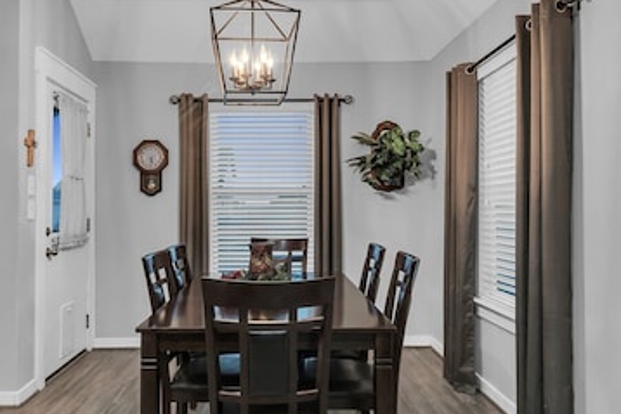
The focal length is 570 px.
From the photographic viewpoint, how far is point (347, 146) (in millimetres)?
5151

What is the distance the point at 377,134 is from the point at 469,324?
1887mm

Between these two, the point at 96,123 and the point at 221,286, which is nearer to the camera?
the point at 221,286

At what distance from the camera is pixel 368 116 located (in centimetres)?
518

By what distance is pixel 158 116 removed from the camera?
16.6 ft

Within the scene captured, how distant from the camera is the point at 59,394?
3.74 meters

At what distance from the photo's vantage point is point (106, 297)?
16.4 ft

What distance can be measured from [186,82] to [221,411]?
3.70m

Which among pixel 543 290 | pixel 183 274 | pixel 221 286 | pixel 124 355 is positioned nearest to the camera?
pixel 221 286

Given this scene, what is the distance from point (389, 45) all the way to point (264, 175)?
159cm

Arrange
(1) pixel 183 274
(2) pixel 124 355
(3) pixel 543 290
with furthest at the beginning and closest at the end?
(2) pixel 124 355, (1) pixel 183 274, (3) pixel 543 290

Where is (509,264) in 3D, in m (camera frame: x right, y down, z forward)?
(1.25, 0.36, 3.64)

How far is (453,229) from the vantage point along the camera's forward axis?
4.11 metres

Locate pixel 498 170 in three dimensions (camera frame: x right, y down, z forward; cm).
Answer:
(125, -24, 386)

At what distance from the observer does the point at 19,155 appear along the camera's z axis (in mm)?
3551

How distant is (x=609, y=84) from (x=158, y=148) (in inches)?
143

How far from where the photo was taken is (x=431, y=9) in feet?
14.6

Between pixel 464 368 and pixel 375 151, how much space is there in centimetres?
190

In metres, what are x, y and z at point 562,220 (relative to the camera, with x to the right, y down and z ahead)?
(1.16, 0.07, 2.67)

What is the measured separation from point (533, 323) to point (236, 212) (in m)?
3.02

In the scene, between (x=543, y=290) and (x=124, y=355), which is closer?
(x=543, y=290)

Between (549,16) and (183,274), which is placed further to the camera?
(183,274)

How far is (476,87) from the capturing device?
4045 mm
